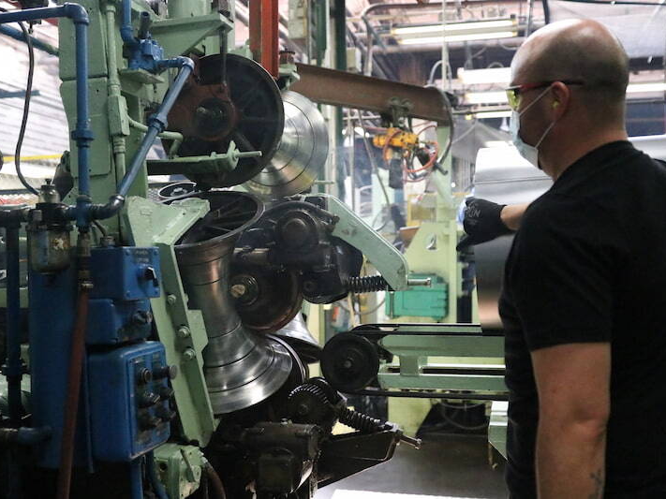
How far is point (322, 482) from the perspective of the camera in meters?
2.86

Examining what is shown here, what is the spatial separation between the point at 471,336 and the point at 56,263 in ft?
4.76

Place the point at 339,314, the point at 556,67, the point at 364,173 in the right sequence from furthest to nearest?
the point at 364,173 → the point at 339,314 → the point at 556,67

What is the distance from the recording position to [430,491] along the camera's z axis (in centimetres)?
445

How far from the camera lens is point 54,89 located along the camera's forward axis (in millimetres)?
8531

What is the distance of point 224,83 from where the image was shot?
2.46m

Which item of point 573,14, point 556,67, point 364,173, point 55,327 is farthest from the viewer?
point 364,173

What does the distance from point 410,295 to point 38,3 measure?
402 centimetres

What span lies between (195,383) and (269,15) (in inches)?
61.3

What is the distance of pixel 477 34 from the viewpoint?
6.37 meters

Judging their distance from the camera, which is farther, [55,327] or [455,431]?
[455,431]

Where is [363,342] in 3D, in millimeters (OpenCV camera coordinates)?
(124, 370, 2551)

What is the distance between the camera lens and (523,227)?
1087 mm

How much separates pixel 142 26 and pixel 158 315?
37.6 inches

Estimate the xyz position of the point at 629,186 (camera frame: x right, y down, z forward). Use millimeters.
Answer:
(505, -107, 1082)

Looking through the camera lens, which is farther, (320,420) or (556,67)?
(320,420)

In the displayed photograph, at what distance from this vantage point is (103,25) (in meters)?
2.05

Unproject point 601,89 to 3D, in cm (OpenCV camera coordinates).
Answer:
(49, -29, 115)

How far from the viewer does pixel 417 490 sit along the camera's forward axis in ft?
14.7

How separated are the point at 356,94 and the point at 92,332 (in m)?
2.61

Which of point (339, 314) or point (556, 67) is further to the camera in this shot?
point (339, 314)

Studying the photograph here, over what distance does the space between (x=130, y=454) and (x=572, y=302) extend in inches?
53.5

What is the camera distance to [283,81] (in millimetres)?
2943
